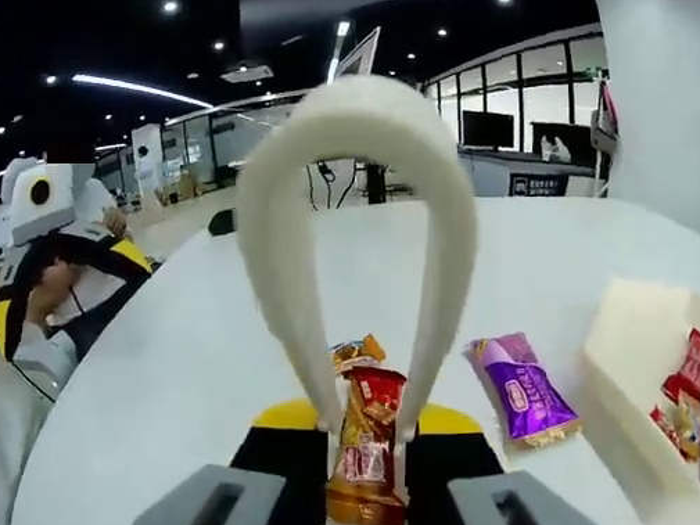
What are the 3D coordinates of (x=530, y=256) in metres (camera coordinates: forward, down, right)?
(0.292, -0.008, 0.208)

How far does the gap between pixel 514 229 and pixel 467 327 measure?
0.268 m

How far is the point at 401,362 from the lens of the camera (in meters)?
0.171

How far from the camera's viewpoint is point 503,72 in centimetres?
315.2

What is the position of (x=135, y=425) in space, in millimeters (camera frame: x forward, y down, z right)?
(121, 98, -134)

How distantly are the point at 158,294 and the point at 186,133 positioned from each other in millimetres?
5653

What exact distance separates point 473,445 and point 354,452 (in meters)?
0.041

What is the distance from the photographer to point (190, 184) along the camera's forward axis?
4830mm

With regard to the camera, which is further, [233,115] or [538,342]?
[233,115]

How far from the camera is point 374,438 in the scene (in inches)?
3.61

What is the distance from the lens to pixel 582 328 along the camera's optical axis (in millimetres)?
168

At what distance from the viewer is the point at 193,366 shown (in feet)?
0.575

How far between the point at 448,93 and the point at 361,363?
5.870m

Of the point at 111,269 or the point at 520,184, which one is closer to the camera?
the point at 111,269

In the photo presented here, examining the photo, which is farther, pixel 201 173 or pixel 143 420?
pixel 201 173

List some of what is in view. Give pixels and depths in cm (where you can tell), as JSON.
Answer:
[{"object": "purple snack packet", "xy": [524, 392], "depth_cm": 11.4}, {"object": "small orange packet", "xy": [356, 353], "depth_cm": 17.6}, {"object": "shallow cream container", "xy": [624, 337]}]

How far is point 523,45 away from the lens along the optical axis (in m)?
2.535

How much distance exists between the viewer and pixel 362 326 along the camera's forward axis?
21.0 centimetres
